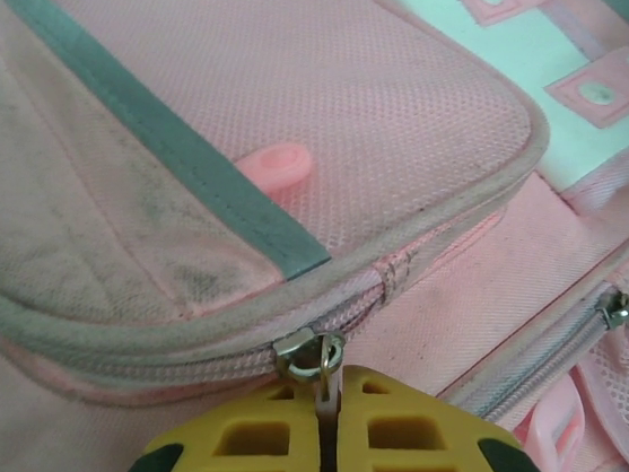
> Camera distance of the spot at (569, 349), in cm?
17
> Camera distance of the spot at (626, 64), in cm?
24
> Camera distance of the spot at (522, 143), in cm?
14
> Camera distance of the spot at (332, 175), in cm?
13
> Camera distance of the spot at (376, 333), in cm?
15
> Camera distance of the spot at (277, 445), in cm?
7
